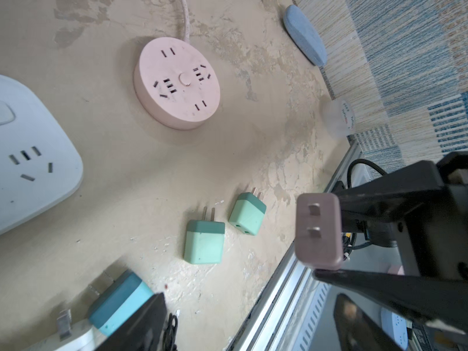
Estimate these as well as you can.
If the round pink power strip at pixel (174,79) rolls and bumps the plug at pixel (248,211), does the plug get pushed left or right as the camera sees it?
right
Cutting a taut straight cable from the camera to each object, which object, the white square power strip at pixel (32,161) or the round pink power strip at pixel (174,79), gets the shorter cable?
the white square power strip
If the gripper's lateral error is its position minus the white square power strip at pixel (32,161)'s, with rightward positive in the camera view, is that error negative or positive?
positive
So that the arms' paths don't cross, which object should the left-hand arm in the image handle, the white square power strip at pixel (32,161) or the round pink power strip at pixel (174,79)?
the white square power strip
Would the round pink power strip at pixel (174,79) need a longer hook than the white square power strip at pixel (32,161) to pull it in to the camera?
yes
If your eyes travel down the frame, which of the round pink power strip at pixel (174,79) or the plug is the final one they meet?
the plug
